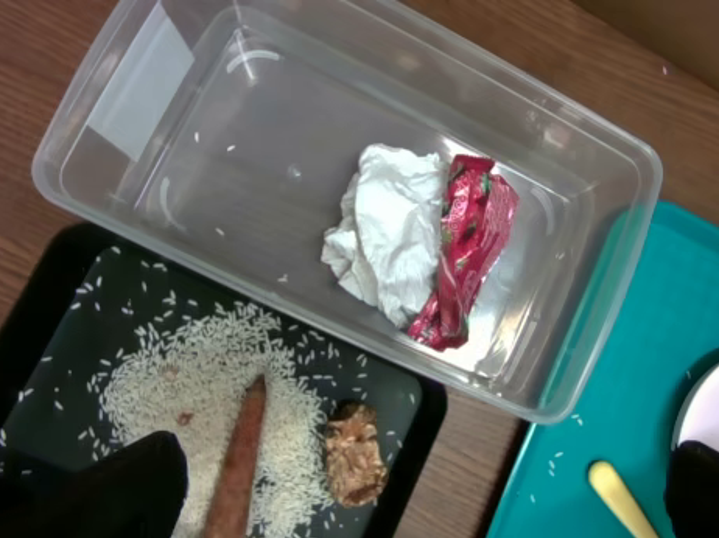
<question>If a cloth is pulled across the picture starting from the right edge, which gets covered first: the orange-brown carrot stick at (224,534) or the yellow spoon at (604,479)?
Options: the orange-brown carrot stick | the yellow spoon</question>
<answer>the yellow spoon</answer>
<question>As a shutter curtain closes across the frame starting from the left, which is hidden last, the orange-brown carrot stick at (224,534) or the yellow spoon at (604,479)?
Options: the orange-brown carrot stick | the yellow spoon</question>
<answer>the yellow spoon</answer>
